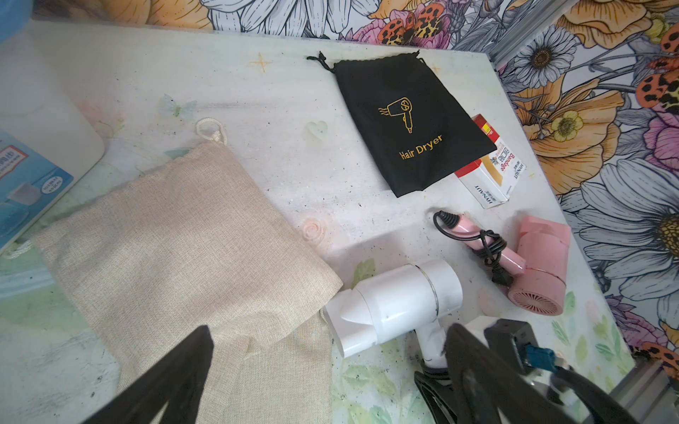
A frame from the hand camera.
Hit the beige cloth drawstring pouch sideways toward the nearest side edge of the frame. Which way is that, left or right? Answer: left
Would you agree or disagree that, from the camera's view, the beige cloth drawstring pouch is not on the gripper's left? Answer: disagree
